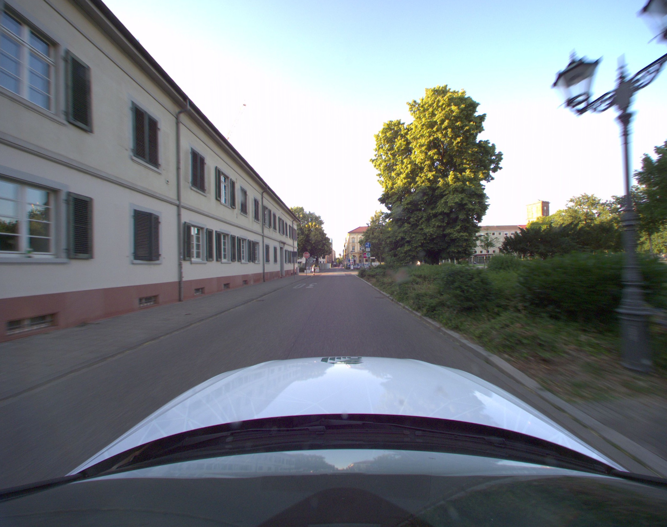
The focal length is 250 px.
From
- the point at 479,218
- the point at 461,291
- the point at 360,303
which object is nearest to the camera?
the point at 461,291

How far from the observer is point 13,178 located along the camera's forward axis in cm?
514

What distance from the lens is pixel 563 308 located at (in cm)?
436

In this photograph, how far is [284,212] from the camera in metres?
30.8

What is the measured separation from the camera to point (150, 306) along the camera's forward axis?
8.78 meters

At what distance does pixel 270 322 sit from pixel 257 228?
14.9 m

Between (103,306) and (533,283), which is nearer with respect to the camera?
(533,283)

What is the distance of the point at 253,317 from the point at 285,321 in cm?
128

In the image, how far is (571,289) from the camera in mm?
3981

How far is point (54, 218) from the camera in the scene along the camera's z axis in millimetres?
6011

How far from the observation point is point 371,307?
897 centimetres

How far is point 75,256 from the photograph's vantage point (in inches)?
246

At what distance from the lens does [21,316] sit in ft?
17.0

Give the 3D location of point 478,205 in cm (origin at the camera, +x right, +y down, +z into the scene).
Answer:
(1407, -555, 2499)

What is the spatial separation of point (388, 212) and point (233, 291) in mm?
19164

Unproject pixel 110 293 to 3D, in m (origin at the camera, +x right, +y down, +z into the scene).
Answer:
(-6.56, 0.89, 7.18)

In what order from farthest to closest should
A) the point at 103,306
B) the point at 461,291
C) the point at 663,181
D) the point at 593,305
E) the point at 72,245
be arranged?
the point at 663,181, the point at 103,306, the point at 72,245, the point at 461,291, the point at 593,305

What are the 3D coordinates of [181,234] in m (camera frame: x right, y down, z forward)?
(-6.61, -1.14, 10.54)

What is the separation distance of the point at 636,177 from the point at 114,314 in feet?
78.7

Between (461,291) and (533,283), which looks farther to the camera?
(461,291)

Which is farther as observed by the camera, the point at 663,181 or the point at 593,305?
the point at 663,181

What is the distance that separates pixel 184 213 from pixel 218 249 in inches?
126

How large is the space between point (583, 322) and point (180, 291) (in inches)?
480
